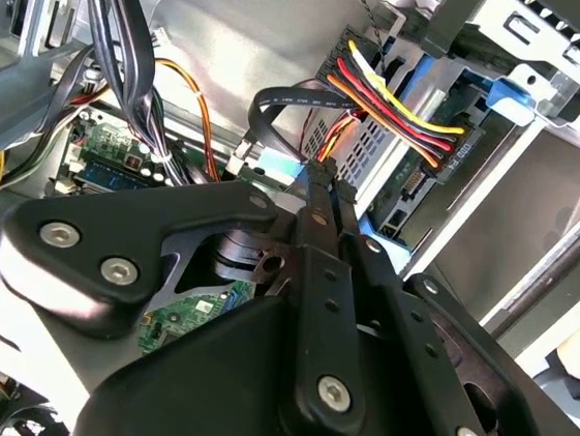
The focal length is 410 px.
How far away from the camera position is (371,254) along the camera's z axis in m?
0.119

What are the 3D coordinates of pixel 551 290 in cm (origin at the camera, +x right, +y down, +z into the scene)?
(11.3, 3.1, 17.5)

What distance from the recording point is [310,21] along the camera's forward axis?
0.895 ft

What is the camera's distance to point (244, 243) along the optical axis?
0.109 m

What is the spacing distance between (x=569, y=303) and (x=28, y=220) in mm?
204

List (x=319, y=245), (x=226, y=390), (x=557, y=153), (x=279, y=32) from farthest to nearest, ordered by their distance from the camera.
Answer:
(x=279, y=32)
(x=557, y=153)
(x=319, y=245)
(x=226, y=390)

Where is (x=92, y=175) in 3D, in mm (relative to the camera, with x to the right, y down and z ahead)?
(-134, -29, 277)

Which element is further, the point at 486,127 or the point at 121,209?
the point at 486,127

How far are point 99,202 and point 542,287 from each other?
17.9 centimetres

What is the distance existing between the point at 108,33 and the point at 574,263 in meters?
0.214

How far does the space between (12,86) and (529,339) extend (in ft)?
0.827

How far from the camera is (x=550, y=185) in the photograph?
208mm

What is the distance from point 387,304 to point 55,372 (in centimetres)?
6.8

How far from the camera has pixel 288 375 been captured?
66mm

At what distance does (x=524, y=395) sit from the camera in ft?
0.284

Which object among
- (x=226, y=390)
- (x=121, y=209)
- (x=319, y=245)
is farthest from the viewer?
(x=319, y=245)

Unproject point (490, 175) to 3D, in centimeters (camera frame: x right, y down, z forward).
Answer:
(8.2, -1.7, 16.7)

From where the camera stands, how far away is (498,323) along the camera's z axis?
189 mm

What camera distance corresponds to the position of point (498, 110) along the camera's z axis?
0.145m

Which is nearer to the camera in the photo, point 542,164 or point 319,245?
point 319,245

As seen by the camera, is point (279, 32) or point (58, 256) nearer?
point (58, 256)

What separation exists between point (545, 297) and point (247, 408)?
0.536 feet

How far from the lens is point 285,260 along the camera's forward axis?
0.106m
